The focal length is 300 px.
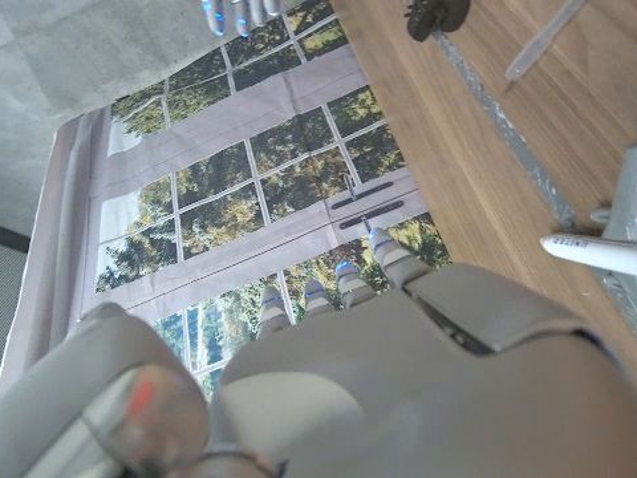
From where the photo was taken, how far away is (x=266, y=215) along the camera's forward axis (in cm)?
61.1

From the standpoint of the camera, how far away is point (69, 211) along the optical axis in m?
0.715

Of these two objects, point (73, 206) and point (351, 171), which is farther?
point (73, 206)

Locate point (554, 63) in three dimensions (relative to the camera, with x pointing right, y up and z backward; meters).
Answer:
(0.160, 0.110, -0.211)

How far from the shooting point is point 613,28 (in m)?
0.169

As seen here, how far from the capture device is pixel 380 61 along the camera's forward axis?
56.0cm

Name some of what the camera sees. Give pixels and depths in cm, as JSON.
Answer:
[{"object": "pipette", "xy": [543, 39], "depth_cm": 21.3}]

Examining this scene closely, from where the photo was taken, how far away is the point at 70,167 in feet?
2.572

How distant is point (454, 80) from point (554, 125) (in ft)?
0.461

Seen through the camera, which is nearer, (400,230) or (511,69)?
(511,69)

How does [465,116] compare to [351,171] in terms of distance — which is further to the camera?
[351,171]

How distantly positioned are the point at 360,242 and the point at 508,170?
0.285m

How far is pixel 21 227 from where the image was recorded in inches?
50.04

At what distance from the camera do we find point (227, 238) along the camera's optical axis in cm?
60.9

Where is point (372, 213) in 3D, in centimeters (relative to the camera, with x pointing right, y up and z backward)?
(10.0, 4.4, -56.6)

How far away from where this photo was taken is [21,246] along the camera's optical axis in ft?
4.208

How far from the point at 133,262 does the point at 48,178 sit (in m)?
0.416

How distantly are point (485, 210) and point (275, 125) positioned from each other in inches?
20.00
